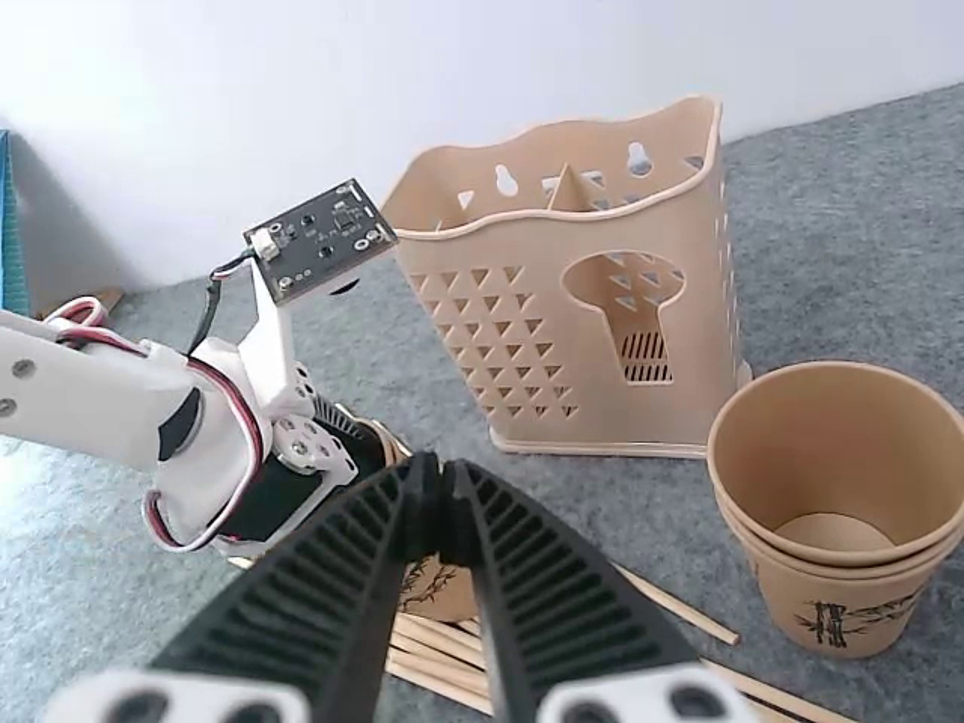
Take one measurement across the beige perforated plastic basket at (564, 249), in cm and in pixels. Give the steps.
Actual span ≈ 16.9 cm
Edges: (548, 125), (585, 452)
Span in pixels = √((585 - 548)² + (452 - 125)²) = 329 px
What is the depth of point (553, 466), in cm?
37.4
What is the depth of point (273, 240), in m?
0.201
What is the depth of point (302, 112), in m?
0.572
